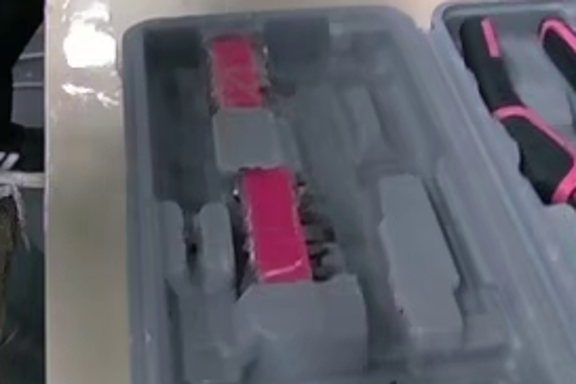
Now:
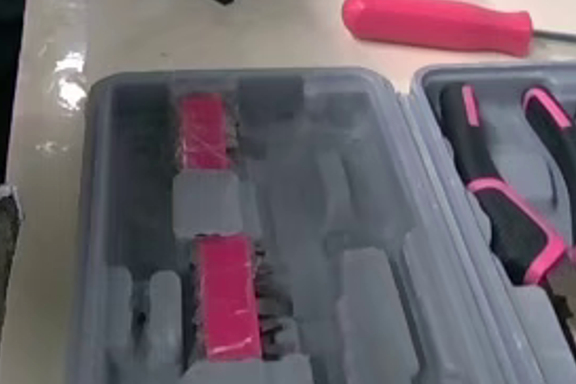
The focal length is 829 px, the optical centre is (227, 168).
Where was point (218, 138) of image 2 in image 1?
[250, 78]
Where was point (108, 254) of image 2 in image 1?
[157, 190]
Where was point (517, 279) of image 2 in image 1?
[547, 198]
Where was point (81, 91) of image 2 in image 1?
[110, 39]
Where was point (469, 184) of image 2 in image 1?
[494, 112]
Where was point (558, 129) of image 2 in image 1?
[575, 58]
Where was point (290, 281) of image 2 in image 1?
[330, 209]
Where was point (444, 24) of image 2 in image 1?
out of view
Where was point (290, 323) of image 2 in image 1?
[333, 248]
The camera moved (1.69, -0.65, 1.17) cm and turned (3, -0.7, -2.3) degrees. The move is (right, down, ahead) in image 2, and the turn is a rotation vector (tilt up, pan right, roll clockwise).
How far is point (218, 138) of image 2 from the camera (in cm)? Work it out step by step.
In image 1: (250, 78)
Lens distortion: small
With the camera's turn undone = (250, 78) rotated by (-3, 0.7, 2.3) degrees = (263, 123)
Parallax in x = 263 − 218 = 45 px
Pixels from centre = 263 − 227 = 36 px
Depth = (focal length × move right − pixels from centre × move ahead) / parallax = (829 × 1.69 − 36 × 1.17) / 45 = (1401.01 − 42.12) / 45 = 1358.89 / 45 = 30.2 cm
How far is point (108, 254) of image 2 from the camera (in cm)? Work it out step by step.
In image 1: (157, 190)
Lens distortion: small
With the camera's turn undone = (157, 190) rotated by (-3, 0.7, 2.3) degrees = (165, 231)
Parallax in x = 165 − 108 = 57 px
Pixels from centre = 165 − 227 = -62 px
Depth = (focal length × move right − pixels from centre × move ahead) / parallax = (829 × 1.69 − (-62) × 1.17) / 57 = (1401.01 − (-72.54)) / 57 = 1473.55 / 57 = 25.9 cm
